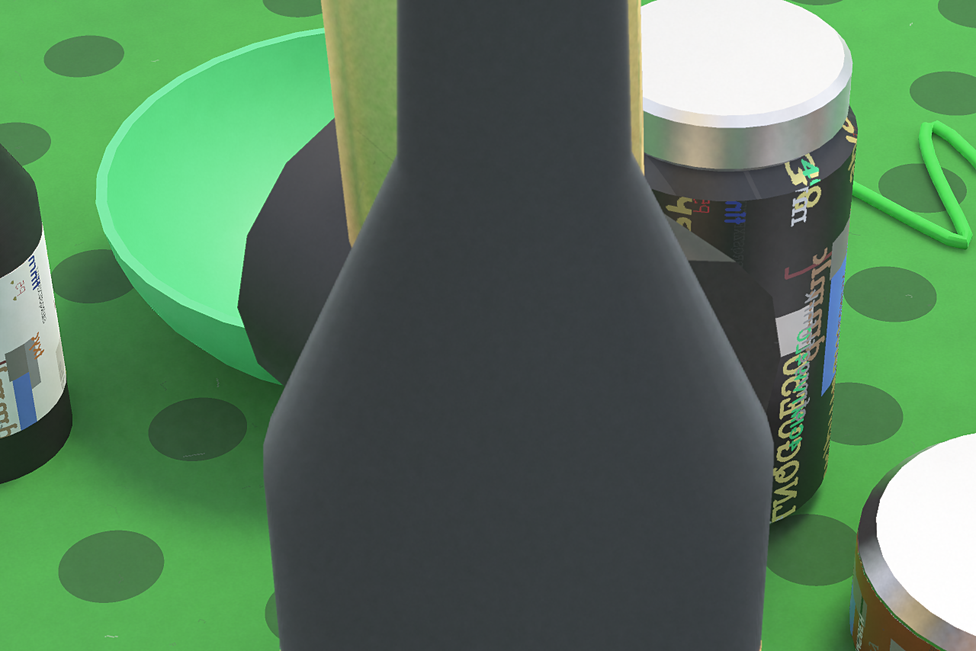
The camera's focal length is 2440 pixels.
Query: Say the depth of the surface at 16,582.
1) 42 cm
2) 61 cm
3) 29 cm
4) 88 cm
Result: 2
Query: Estimate the distance from the camera to the surface at 133,175.
1) 130 cm
2) 36 cm
3) 69 cm
Result: 3
Query: Depth estimate for the surface at 81,541, please.
1) 62 cm
2) 44 cm
3) 87 cm
Result: 1
Query: Depth reading at the surface at 263,62?
1) 72 cm
2) 37 cm
Result: 1
Query: Estimate the distance from the camera to the surface at 675,217.
1) 107 cm
2) 15 cm
3) 55 cm
4) 29 cm
Result: 3
Query: When you look at this photo, can you tell me which of the two, the surface at 894,564 or the surface at 115,322, is positioned farther away from the camera that took it?
1) the surface at 115,322
2) the surface at 894,564
Result: 1
